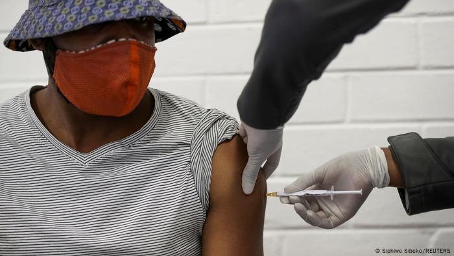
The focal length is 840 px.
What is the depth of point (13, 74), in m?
1.500
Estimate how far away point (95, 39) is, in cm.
103.2
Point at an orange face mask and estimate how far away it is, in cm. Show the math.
Location: (106, 76)
Edge pixels: (57, 84), (153, 69)
Span in pixels = √((153 - 57)² + (84 - 69)²) = 97 px
Actual span ≈ 12.1 cm
Distance = focal length × actual span / span in pixels = 840 × 12.1 / 97 = 104.8 cm
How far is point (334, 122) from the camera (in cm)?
145.8
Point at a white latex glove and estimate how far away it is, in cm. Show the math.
Location: (341, 179)
Edge pixels: (297, 212), (385, 158)
Span in pixels = √((385 - 297)² + (212 - 158)²) = 103 px
Actual span ≈ 15.0 cm
Distance = focal length × actual span / span in pixels = 840 × 15.0 / 103 = 122.3 cm
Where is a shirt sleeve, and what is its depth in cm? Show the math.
Location: (206, 148)
Edge pixels: (205, 212), (218, 110)
Span in pixels = √((218 - 205)² + (212 - 110)²) = 103 px
Actual span ≈ 13.5 cm
Distance = focal length × actual span / span in pixels = 840 × 13.5 / 103 = 110.1 cm
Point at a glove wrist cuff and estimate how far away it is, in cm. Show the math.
Location: (378, 167)
Edge pixels: (375, 146), (381, 187)
Span in pixels = √((381 - 375)² + (187 - 146)²) = 41 px
Actual span ≈ 5.9 cm
Distance = focal length × actual span / span in pixels = 840 × 5.9 / 41 = 120.9 cm
